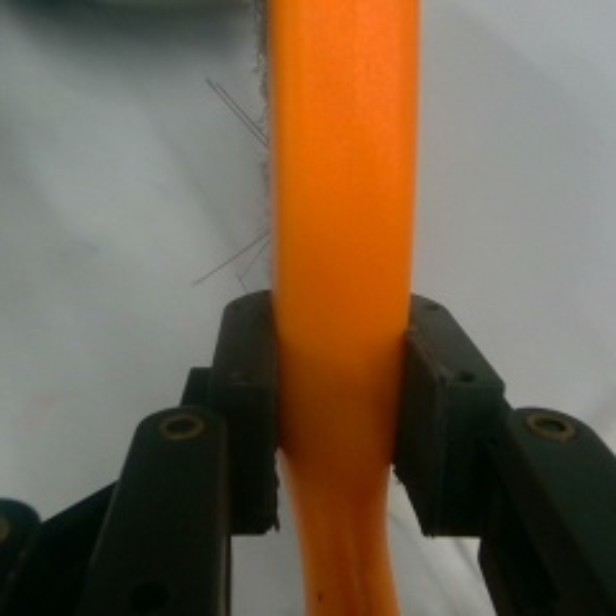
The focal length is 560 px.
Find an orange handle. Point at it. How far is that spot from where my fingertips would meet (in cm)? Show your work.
Where the fingertips would meet: at (325, 339), depth ≈ 11.2 cm
Orange handle: at (340, 42), depth ≈ 7.9 cm
Ahead = object depth - fingertip depth = 7.9 - 11.2 = -3.3 cm
Right of the fingertips ≈ -0.1 cm
Down from the fingertips ≈ -4.4 cm
Total distance = √(ahead² + right² + down²) = √((-3.3)² + (-0.1)² + (-4.4)²) = 5.5 cm
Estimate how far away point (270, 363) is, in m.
0.083
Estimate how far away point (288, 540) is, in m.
0.157
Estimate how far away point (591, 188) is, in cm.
16.9
